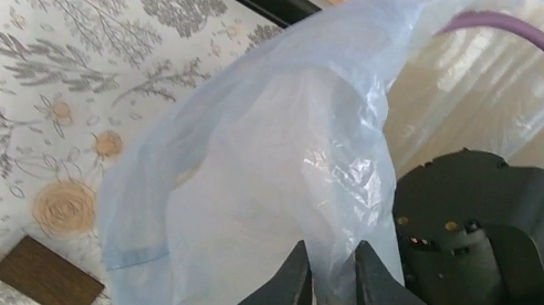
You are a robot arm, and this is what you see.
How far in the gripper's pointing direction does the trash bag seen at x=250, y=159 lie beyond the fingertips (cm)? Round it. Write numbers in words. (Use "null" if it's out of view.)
Two centimetres.
